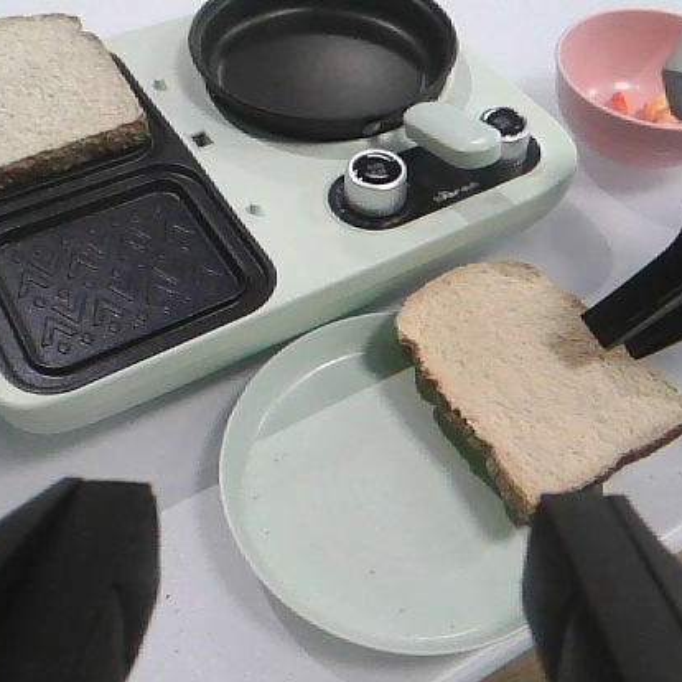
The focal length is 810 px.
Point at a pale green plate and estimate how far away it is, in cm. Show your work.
Location: (361, 518)
Edges: (271, 360), (453, 652)
Span in the image = √((453 - 271)² + (652 - 360)²) = 344 px
Actual span ≈ 16.8 cm
Depth = focal length × actual span / span in the image = 810 × 16.8 / 344 = 39.6 cm
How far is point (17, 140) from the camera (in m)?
0.449
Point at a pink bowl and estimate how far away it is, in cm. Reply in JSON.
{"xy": [615, 50], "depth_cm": 57.2}
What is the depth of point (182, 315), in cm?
39.3
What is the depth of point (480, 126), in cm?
41.9
